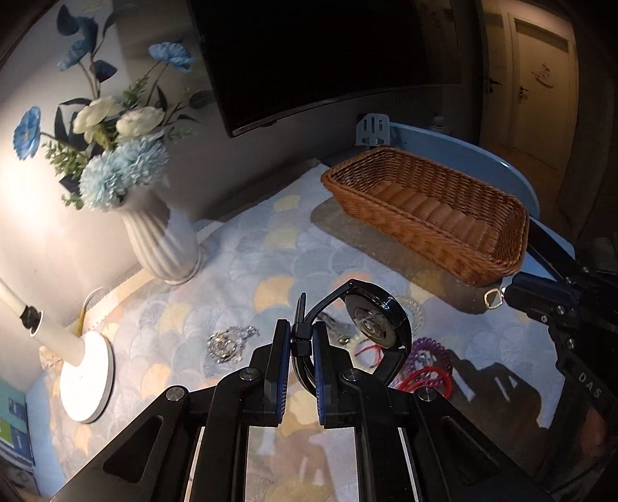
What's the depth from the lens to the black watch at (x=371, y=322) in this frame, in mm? 125 millimetres
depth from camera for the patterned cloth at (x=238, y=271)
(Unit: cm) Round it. 33 centimetres
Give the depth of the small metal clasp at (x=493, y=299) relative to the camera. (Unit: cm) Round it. 23 centimetres
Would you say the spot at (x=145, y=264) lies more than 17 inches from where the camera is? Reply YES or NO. NO
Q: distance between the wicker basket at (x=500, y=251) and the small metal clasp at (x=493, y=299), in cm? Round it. 7 centimetres
